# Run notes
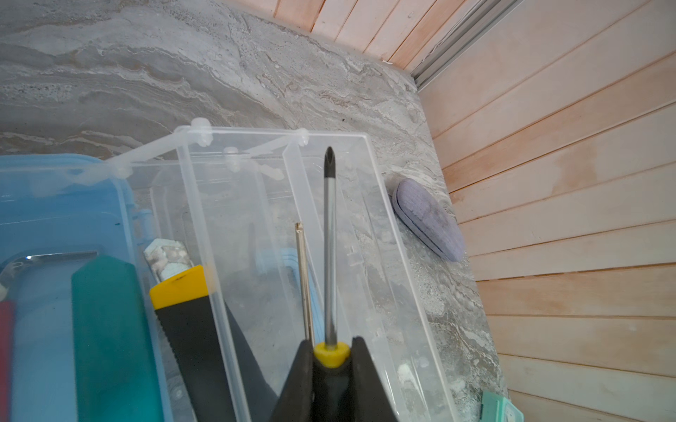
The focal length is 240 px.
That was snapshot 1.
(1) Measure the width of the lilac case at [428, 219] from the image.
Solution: 5.7 cm
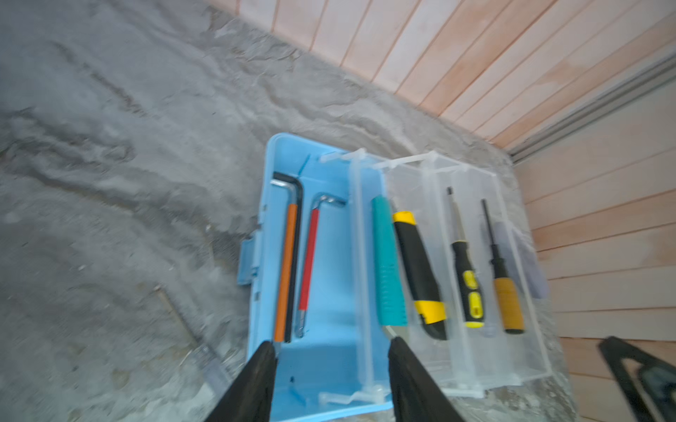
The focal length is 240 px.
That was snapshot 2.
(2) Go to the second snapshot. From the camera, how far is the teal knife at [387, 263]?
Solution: 25.9 cm
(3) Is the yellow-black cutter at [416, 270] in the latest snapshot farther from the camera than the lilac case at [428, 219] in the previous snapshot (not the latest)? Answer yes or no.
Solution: no
